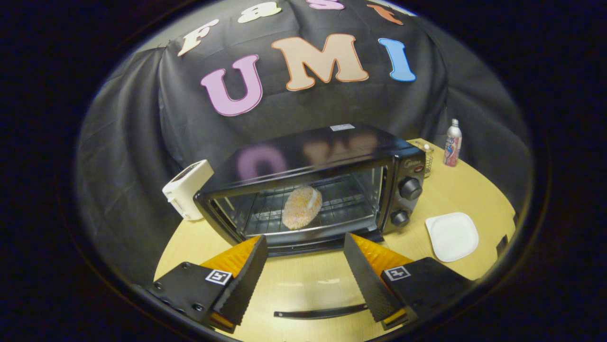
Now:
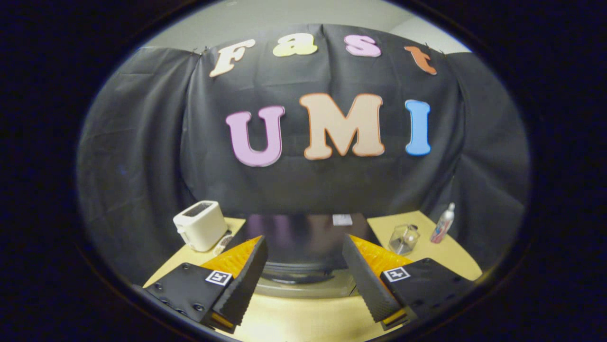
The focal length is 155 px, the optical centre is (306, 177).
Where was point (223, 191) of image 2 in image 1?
[212, 152]
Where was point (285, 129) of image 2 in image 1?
[262, 72]
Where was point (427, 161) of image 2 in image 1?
[415, 89]
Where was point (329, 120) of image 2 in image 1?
[306, 55]
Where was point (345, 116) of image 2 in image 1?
[320, 50]
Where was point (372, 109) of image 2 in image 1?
[346, 44]
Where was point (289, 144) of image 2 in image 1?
[270, 84]
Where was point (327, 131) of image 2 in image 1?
[306, 64]
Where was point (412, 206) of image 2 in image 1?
[412, 133]
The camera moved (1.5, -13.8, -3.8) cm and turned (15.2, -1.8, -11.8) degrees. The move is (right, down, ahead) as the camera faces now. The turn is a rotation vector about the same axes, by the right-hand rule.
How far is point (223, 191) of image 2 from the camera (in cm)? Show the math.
In image 1: (212, 152)
Lens distortion: too large to triangulate
Estimated depth ≈ 73.9 cm
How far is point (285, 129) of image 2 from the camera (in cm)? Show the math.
In image 1: (262, 72)
Lens distortion: too large to triangulate
Estimated depth ≈ 62.2 cm
